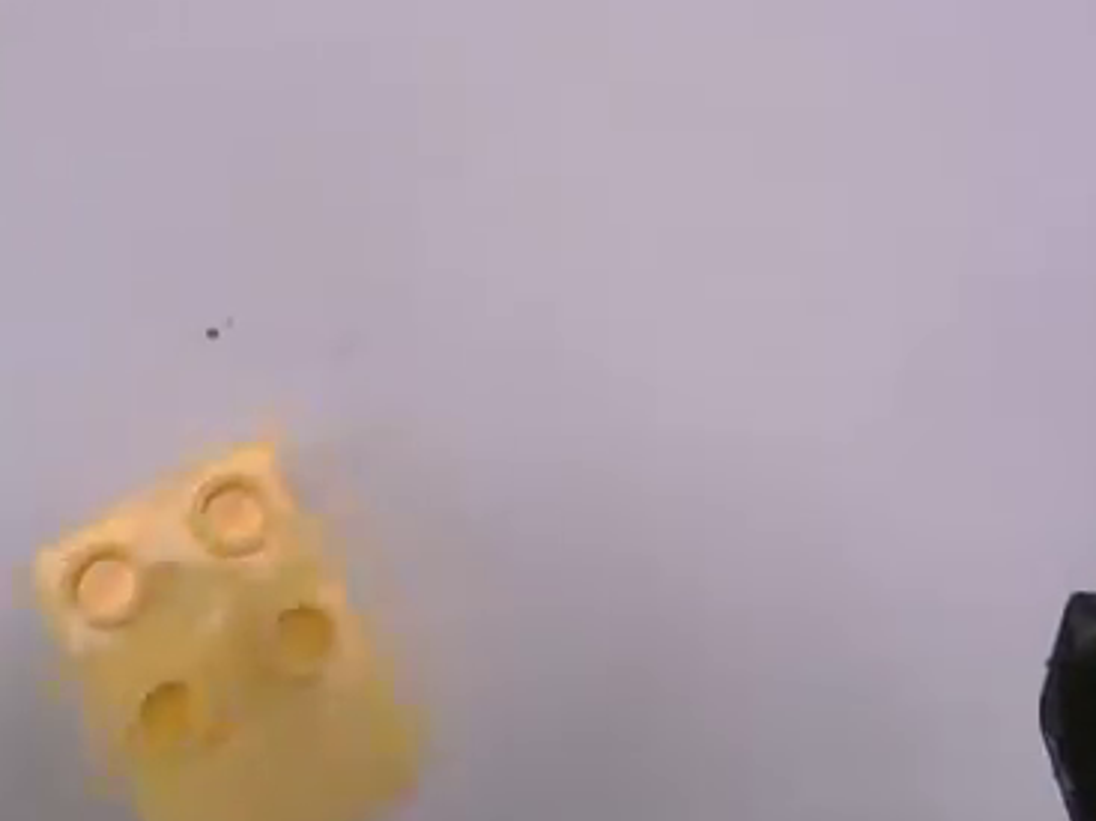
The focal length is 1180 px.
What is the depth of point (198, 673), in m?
0.131
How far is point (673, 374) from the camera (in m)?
0.178
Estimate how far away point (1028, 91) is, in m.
0.212
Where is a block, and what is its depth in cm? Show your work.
Location: (258, 732)
Edge pixels: (96, 747), (361, 615)
Apparent size = √((361 - 96)² + (747 - 615)²) = 296 px
Physical size ≈ 3.2 cm
Depth = focal length × physical size / apparent size = 1180 × 3.2 / 296 = 12.8 cm
